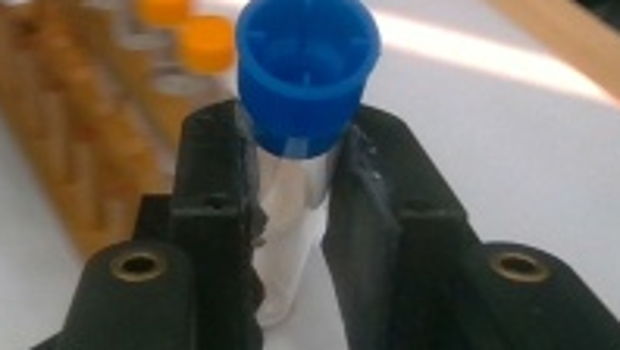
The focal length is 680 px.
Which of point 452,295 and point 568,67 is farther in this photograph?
point 568,67

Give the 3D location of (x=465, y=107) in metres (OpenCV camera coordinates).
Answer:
(0.090, -0.040, 0.414)

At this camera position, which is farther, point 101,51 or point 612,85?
point 612,85

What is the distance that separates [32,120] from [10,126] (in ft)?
0.064

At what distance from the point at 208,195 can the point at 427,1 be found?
434 millimetres

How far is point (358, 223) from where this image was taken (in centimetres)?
8.7

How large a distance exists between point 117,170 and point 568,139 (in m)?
0.257

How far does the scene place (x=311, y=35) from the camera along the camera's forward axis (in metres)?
0.069

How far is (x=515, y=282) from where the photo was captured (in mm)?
71

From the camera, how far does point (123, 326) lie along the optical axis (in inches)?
2.35

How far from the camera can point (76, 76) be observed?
351 millimetres

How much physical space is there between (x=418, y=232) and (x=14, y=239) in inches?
10.46

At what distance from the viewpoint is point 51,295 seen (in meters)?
0.284

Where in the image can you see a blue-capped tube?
[299, 126]

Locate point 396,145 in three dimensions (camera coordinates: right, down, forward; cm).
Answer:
(1.1, -0.4, 8.9)

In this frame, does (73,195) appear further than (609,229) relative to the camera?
No

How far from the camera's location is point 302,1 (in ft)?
0.220

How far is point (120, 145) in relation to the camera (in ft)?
1.072
